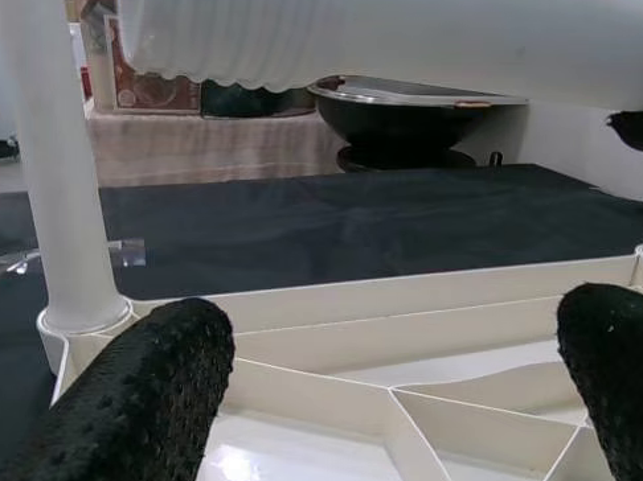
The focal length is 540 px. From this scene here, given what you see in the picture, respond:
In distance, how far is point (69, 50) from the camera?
272 mm

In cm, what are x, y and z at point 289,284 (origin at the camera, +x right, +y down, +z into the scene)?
(-2.6, 3.7, 44.0)

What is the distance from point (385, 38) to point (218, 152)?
1.03 metres

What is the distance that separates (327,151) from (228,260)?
721mm

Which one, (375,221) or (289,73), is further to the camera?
(375,221)

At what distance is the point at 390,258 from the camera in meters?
0.50

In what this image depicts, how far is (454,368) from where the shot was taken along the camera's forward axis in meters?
0.34

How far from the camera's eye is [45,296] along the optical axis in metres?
0.41

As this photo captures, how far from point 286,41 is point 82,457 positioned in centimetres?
8.4

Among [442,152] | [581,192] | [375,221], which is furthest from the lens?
[442,152]

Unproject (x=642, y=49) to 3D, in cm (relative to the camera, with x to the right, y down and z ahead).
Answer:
(9.3, -5.5, 15.1)

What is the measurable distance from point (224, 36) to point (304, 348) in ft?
0.81

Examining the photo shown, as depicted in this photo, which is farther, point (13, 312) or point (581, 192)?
point (581, 192)

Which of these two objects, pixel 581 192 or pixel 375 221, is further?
pixel 581 192

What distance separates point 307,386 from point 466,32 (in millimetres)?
214

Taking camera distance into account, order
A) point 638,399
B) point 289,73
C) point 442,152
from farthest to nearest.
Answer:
point 442,152, point 289,73, point 638,399

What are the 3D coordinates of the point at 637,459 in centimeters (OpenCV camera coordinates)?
(4.6, 3.2, 7.3)

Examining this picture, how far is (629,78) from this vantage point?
156 mm

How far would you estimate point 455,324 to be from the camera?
0.37 meters

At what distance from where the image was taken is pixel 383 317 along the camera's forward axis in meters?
0.35

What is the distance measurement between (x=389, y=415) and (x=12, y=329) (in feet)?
0.84

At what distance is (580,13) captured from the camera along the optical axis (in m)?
0.14

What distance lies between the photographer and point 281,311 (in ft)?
1.19
